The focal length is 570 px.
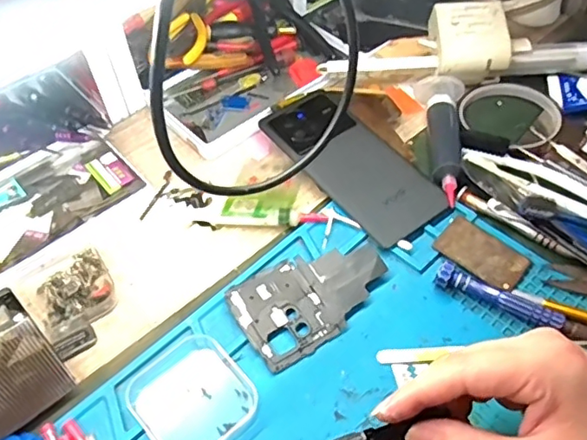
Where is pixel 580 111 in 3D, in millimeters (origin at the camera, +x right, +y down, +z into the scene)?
(246, -93, 486)

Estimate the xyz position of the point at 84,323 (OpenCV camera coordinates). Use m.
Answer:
(-0.143, 0.071, 0.387)

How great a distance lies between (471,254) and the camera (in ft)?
1.315

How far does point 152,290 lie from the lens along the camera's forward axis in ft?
1.332

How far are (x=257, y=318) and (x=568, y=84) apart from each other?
1.135 feet

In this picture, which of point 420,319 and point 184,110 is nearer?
point 420,319

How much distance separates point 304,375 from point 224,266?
104 mm

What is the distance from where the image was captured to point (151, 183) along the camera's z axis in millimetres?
462

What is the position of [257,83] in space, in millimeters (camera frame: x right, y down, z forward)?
(-34, -131, 542)

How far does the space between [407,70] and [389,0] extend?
13.0cm

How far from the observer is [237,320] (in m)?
0.373

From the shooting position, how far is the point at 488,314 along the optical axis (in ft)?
1.236

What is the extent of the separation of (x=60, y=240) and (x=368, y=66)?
0.311 meters

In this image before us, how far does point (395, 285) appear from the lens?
1.287 feet

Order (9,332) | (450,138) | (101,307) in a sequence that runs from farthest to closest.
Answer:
(450,138) → (101,307) → (9,332)

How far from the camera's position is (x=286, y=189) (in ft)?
1.472

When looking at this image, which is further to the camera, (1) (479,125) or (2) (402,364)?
(1) (479,125)

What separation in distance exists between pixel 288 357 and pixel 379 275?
8.5cm

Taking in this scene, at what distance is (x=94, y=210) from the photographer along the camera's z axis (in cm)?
44.7

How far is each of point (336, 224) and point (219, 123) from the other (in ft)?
0.514

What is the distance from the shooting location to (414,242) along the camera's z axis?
416 mm

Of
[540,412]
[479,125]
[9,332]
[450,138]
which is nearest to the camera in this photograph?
[540,412]

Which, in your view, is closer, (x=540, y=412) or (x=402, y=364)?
(x=540, y=412)
